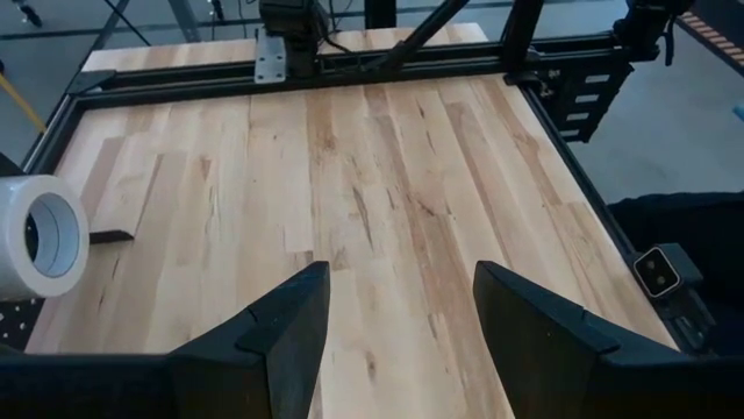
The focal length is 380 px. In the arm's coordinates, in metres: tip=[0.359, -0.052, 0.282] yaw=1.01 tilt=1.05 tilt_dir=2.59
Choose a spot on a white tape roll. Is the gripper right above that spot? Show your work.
White tape roll: pixel (37, 197)
Going straight down, the gripper lands: below the picture
Gap right in the picture ≈ -0.320 m
Gap up in the picture ≈ 0.173 m
Picture right, in the arm's axes = (cos(yaw), sin(yaw)) = (cos(1.01), sin(1.01)) = (0.532, 0.847)
Picture up, in the arm's axes = (-sin(yaw), cos(yaw)) = (-0.847, 0.532)
Move = gap right × picture right + gap up × picture up = -0.320 × (0.532, 0.847) + 0.173 × (-0.847, 0.532) = (-0.317, -0.179) m
Target = tip + move = (0.359, -0.052) + (-0.317, -0.179) = (0.042, -0.231) m
Length of the move = √((-0.317)² + (-0.179)²) = 0.364 m
Lined up (within 0.02 m)? 0.364 ≥ 0.02, so no
